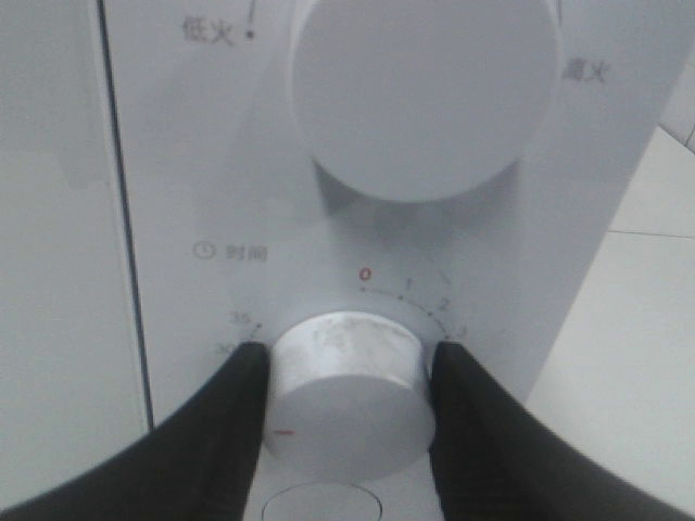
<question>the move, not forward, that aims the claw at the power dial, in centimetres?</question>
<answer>You'd go 0.9 centimeters right and 6.5 centimeters up.</answer>
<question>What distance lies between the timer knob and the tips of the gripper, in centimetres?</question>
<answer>1.6 centimeters away.</answer>
